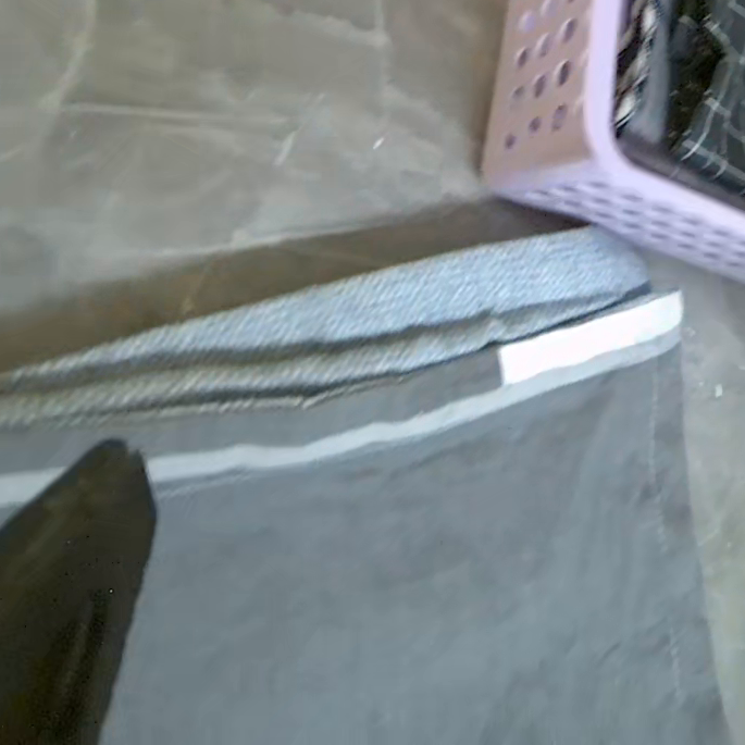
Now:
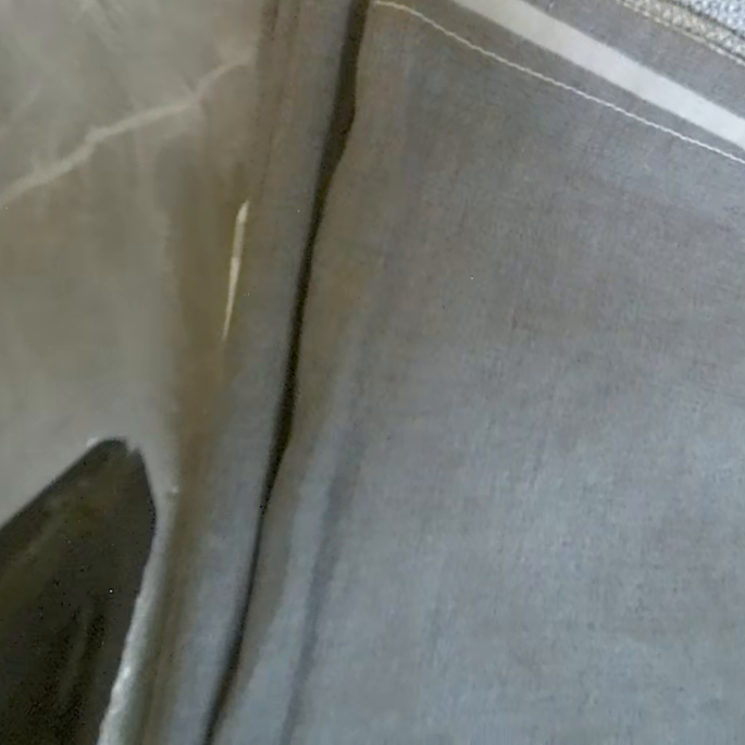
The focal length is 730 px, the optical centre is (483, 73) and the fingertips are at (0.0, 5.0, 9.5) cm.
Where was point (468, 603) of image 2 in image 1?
out of view
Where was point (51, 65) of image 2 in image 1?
out of view
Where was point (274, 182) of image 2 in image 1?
out of view
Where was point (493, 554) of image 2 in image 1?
out of view
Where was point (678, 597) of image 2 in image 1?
out of view
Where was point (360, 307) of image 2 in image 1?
out of view
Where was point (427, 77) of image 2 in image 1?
out of view
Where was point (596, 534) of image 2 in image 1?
out of view
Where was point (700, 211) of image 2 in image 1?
[229, 532]
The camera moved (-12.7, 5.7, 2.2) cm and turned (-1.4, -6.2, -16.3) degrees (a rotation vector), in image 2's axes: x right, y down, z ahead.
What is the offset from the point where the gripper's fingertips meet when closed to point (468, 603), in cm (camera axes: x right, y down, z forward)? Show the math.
In image 1: out of view, so can't triangulate
Depth ≈ 14.2 cm
Right of the camera ≈ -0.3 cm
Down from the camera ≈ 9.7 cm
From the fingertips = (right, down, depth) - fingertips = (-0.3, 9.7, 14.2) - (0.0, 5.0, 9.5) = (-0.3, 4.7, 4.7) cm
Would the fingertips close on that exact spot? no
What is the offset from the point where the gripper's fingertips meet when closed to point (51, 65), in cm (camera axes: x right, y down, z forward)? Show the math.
In image 1: out of view, so can't triangulate
Depth ≈ 12.7 cm
Right of the camera = (x - centre x) * depth / focal length = (51 - 483) * 12.7 / 730 = -7.5 cm
Down from the camera = (y - centre y) * depth / focal length = (65 - 73) * 12.7 / 730 = -0.1 cm
From the fingertips = (right, down, depth) - fingertips = (-7.5, -0.1, 12.7) - (0.0, 5.0, 9.5) = (-7.5, -5.1, 3.2) cm
Would the fingertips close on that exact spot? no
